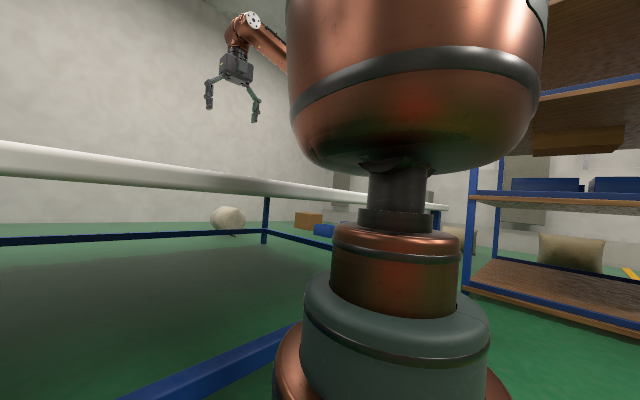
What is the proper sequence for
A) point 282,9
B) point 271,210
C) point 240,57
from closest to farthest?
point 240,57 < point 282,9 < point 271,210

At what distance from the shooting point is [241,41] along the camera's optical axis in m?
0.736

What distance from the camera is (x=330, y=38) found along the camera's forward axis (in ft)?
0.894

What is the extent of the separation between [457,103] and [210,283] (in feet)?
6.800

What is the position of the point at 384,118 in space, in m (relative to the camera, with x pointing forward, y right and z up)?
(0.256, 0.071, 0.090)

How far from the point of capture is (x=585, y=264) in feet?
10.540

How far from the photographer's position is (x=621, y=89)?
1528 millimetres

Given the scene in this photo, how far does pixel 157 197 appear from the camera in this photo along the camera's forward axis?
4.976 meters

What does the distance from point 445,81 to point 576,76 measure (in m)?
3.843

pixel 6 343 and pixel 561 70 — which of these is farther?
pixel 561 70

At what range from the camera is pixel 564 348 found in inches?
52.59

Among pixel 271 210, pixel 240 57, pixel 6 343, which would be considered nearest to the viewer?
pixel 240 57

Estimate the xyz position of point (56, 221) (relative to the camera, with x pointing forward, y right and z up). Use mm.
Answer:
(3950, -4473, -365)

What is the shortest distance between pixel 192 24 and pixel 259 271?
19.752 ft

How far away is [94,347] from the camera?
103.6cm

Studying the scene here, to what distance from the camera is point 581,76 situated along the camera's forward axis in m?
2.596

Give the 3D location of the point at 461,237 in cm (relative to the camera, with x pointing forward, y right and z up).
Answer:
(396.3, 241.0, -63.9)

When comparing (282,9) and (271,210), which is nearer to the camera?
(282,9)

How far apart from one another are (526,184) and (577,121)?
672 mm

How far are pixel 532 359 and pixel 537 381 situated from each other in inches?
7.97

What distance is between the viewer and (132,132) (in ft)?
15.139

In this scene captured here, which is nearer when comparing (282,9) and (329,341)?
(329,341)

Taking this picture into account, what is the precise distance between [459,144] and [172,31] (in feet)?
22.290
